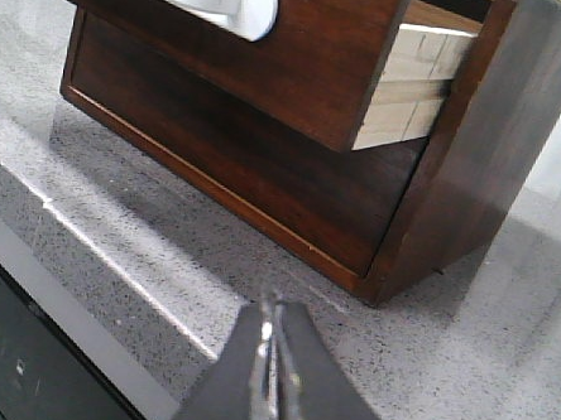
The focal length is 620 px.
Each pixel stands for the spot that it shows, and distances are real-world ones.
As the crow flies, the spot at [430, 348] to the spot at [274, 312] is 294 mm.
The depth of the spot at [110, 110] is 519 mm.
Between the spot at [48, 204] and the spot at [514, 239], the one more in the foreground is the spot at [48, 204].
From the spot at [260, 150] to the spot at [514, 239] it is 321 mm.
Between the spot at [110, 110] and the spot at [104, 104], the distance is 10 mm.
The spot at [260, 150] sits 424 mm from the camera.
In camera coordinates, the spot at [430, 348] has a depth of 381 mm.
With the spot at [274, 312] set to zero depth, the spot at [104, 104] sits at 415 mm.
